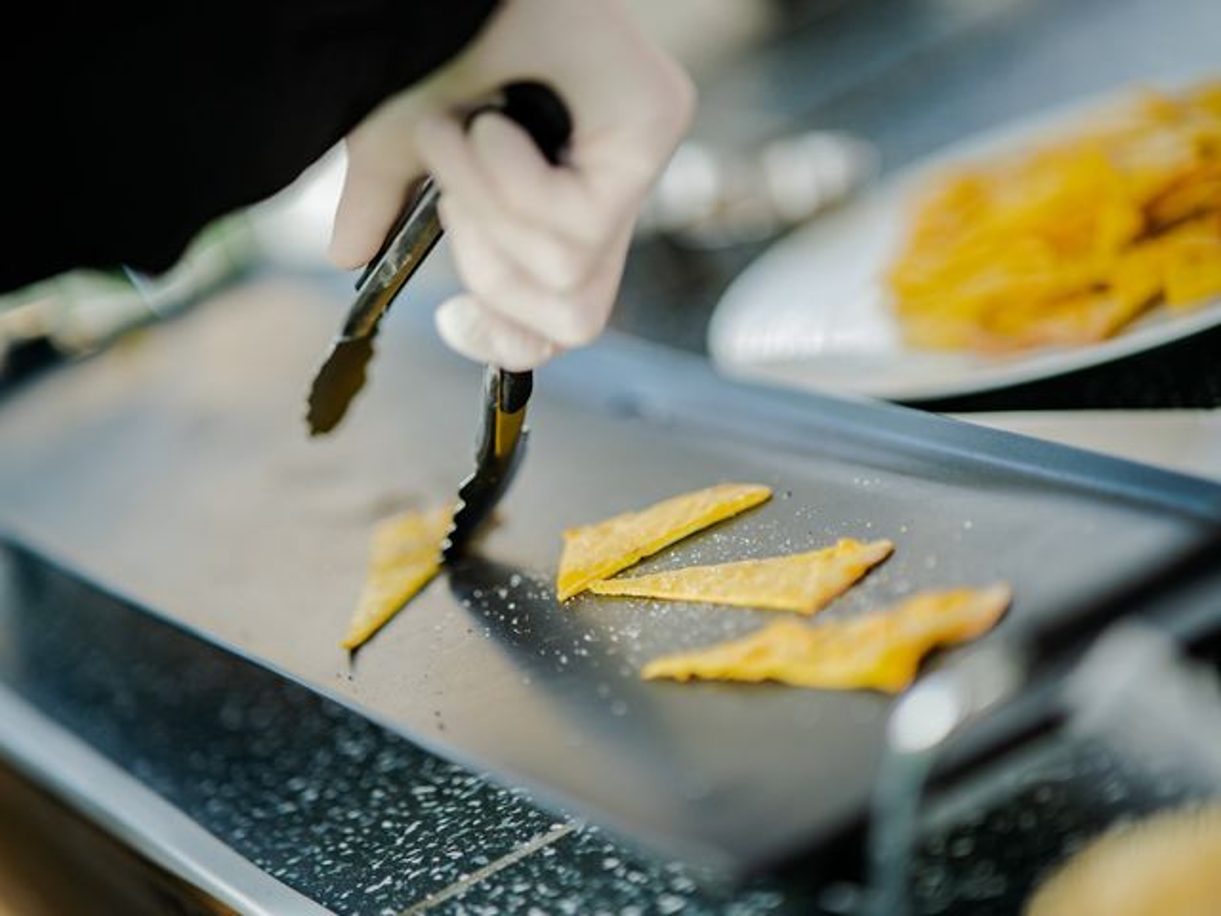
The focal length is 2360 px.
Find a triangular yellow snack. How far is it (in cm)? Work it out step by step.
Pixel: (846, 645)
Edge pixels: (647, 676), (1006, 607)
Apparent size = √((1006 − 647)² + (676 − 607)²) = 366 px
Real size ≈ 13.5 cm
Distance from the camera = focal length × real size / apparent size = 2360 × 13.5 / 366 = 87.0 cm
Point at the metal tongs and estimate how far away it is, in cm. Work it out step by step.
Pixel: (386, 292)
Edge pixels: (447, 560), (508, 86)
Apparent size = √((508 − 447)² + (560 − 86)²) = 478 px
Real size ≈ 20.4 cm
Distance from the camera = focal length × real size / apparent size = 2360 × 20.4 / 478 = 100.7 cm
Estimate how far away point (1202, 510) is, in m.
0.907
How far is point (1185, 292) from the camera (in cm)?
115.6
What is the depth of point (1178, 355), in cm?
115.6
